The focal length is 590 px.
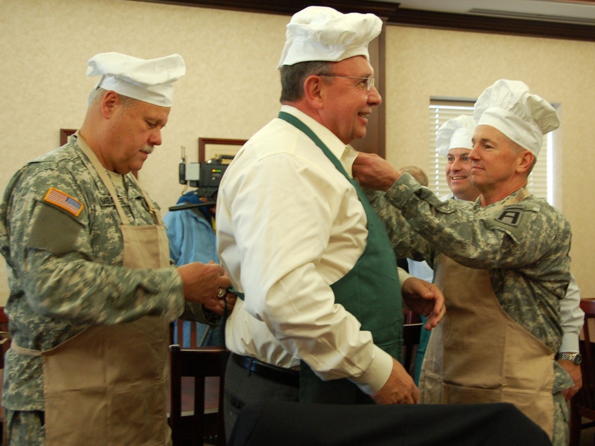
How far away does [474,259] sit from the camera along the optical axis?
5.02 feet

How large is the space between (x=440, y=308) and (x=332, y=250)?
414 millimetres

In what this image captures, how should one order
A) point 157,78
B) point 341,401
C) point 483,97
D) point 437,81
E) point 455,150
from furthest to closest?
point 437,81, point 455,150, point 483,97, point 157,78, point 341,401

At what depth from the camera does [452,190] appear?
10.6 feet

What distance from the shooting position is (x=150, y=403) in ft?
5.21

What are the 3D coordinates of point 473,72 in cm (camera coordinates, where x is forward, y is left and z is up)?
(507, -152, 130)

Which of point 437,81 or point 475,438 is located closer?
point 475,438

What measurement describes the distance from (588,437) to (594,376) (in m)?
1.13

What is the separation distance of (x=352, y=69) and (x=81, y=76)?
3.29 m

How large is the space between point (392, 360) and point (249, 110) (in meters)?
3.48

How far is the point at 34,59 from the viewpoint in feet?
13.5

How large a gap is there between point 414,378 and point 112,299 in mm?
1470

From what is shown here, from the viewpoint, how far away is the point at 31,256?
1.32 meters

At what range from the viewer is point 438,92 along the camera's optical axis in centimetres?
499

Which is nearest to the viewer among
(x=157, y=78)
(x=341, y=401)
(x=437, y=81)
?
(x=341, y=401)

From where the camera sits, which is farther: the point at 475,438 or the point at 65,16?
the point at 65,16

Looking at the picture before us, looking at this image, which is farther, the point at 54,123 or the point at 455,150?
the point at 54,123

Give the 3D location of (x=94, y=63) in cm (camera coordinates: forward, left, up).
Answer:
(164, 57, 45)

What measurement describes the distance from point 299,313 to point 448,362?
2.51ft

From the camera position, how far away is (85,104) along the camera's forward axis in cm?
426

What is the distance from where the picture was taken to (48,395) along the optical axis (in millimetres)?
1408

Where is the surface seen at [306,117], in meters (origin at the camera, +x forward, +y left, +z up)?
(1.47, -0.02, 0.27)

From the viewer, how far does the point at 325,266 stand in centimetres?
132
